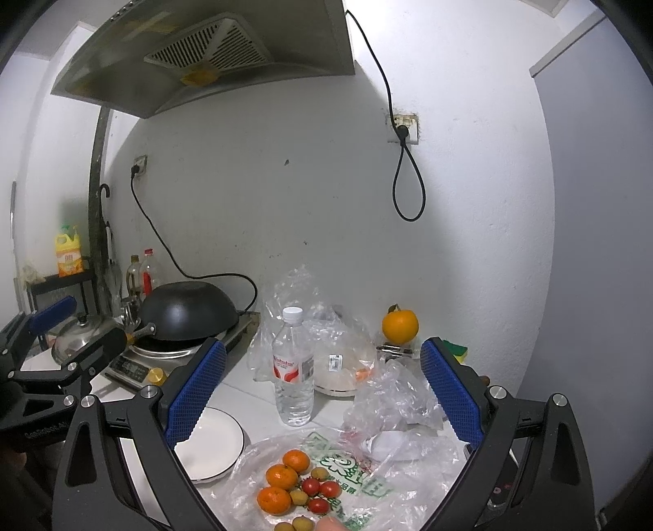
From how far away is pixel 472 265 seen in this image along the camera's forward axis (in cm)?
63.1

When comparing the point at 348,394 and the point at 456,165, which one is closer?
the point at 348,394

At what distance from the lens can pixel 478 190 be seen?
0.592 meters

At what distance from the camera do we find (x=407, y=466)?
273 mm

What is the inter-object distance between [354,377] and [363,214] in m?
0.420

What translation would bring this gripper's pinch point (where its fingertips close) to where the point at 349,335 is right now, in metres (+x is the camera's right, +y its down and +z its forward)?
(0.053, 0.103, 0.365)

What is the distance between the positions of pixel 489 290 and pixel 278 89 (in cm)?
90.4

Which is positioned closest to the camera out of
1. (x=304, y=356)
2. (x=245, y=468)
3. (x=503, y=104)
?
(x=245, y=468)

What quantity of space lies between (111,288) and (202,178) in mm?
713

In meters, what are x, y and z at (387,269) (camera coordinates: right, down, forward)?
(0.179, 0.008, 0.681)

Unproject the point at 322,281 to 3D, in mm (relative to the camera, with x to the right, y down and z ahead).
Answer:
(-2, 43, 723)

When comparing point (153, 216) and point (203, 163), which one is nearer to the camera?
point (203, 163)

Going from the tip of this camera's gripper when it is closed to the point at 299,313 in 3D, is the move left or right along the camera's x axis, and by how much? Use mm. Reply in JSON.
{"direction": "left", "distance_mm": 38}

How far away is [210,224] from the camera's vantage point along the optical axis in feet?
2.506

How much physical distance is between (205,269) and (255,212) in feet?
0.891

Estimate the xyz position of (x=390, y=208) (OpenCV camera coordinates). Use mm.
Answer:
(184, -157, 653)

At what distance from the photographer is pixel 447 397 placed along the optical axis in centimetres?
7.8

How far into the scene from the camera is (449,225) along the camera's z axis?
2.059 feet

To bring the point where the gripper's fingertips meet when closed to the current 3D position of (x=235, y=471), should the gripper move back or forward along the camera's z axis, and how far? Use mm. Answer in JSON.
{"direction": "forward", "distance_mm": 113}

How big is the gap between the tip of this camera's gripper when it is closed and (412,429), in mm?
296

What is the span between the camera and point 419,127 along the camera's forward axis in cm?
59.6

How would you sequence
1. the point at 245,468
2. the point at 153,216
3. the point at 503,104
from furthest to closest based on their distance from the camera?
the point at 153,216, the point at 503,104, the point at 245,468

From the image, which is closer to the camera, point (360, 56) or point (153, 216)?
point (360, 56)

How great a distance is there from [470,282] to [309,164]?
0.577m

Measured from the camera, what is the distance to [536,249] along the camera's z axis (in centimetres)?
57.5

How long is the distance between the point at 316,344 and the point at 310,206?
0.383 m

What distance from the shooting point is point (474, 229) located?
2.015ft
